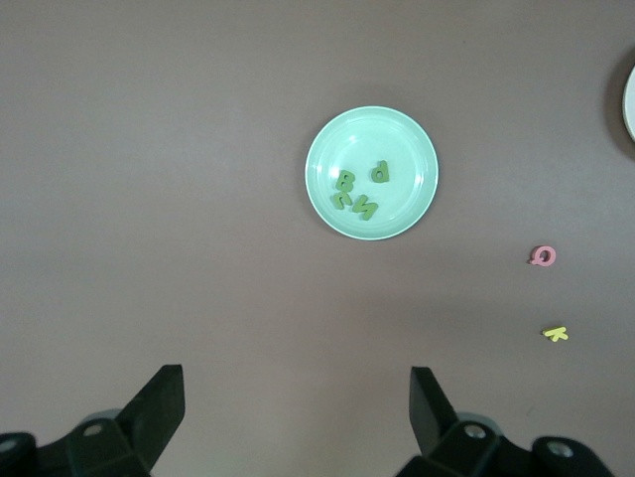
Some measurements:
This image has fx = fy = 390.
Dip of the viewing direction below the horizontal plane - 83 degrees
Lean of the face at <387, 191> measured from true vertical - 88 degrees
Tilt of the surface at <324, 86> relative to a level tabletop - 0 degrees
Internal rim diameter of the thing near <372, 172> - 188 millimeters
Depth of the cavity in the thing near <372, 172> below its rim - 20 millimeters
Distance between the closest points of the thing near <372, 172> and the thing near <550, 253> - 184 millimeters
